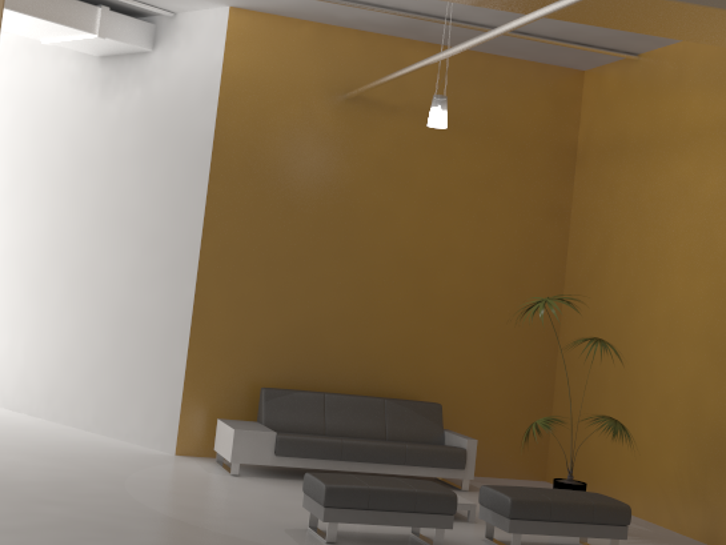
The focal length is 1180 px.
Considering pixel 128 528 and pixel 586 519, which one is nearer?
pixel 128 528

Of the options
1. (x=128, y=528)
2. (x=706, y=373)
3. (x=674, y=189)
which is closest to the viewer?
(x=128, y=528)

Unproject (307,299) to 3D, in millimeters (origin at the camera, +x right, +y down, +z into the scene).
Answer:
(-572, 267, 12061)

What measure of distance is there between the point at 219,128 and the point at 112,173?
5.55ft

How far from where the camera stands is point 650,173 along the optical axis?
11565 mm

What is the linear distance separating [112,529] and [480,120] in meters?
6.45

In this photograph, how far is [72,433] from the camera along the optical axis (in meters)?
12.3

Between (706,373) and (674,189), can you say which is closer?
(706,373)

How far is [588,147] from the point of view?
12.8 meters

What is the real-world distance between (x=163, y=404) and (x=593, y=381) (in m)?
4.36

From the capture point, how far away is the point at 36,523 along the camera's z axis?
789 cm

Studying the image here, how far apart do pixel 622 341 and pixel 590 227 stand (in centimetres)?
142

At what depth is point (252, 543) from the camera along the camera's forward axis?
808 centimetres

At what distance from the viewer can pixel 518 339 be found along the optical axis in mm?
12817

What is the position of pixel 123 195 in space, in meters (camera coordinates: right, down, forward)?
(-2.58, -0.83, 12.62)

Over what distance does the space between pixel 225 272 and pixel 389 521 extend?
160 inches

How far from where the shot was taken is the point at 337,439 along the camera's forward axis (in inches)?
436

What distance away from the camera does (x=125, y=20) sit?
481 inches

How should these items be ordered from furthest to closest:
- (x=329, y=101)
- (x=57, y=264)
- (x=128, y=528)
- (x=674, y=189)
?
(x=57, y=264) → (x=329, y=101) → (x=674, y=189) → (x=128, y=528)

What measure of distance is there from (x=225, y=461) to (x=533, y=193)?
4.35 metres

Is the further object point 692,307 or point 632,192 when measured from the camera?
point 632,192

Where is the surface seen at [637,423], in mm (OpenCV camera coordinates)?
(2587, 1413, 11358)

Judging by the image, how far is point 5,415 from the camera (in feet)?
43.2
